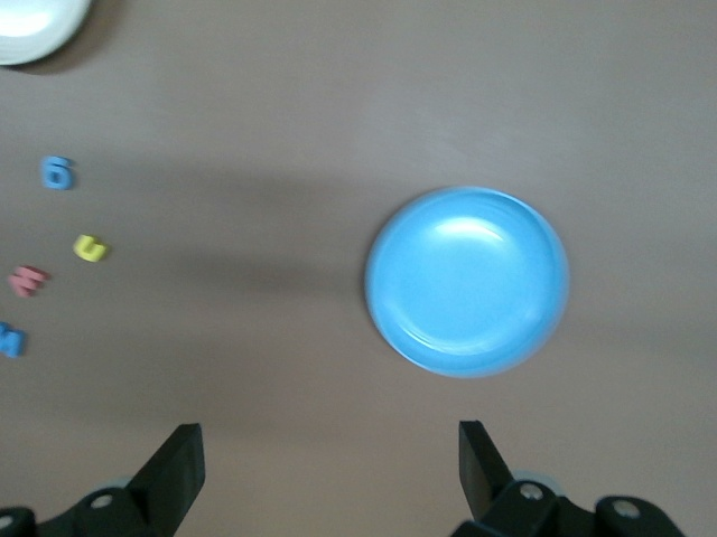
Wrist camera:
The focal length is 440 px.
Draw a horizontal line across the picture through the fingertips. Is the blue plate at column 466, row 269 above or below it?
Above
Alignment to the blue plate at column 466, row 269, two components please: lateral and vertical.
Right 12.3 cm, then up 2.7 cm
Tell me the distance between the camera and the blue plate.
45.1 cm
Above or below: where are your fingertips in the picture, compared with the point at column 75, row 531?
Above
